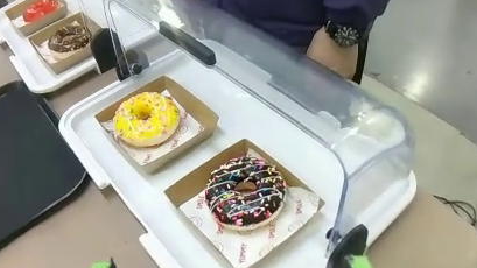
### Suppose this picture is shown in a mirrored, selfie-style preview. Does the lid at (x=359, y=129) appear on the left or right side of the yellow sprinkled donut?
Left

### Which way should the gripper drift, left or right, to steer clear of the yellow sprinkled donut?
Right

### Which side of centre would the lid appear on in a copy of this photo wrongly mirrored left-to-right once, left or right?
Left

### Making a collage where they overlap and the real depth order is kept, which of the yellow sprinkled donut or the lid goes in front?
The lid

